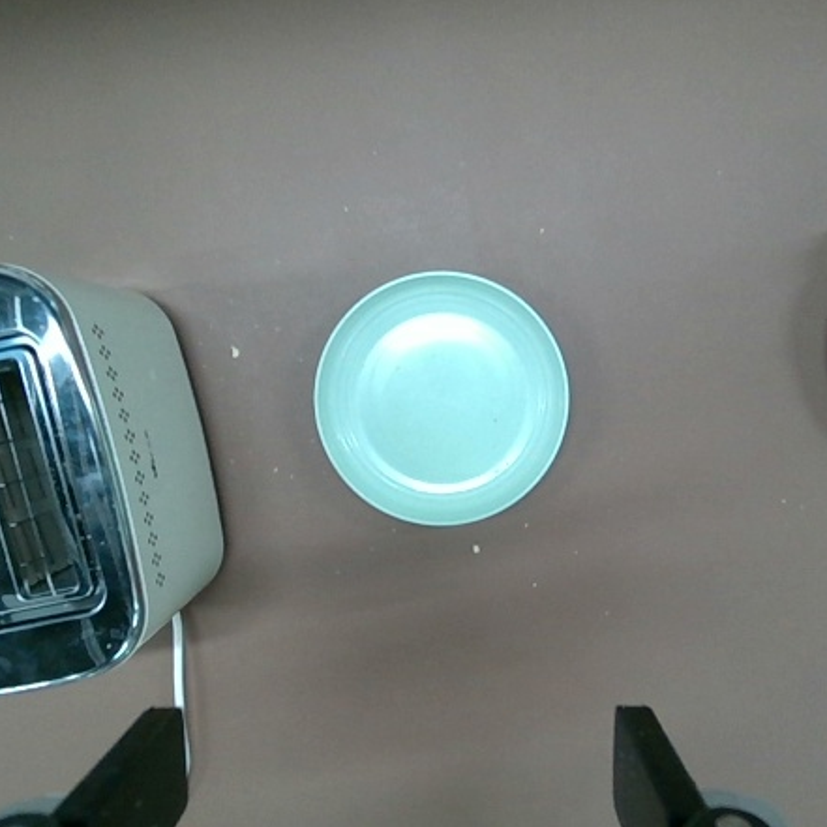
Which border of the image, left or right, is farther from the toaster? right
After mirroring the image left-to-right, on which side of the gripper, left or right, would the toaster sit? right
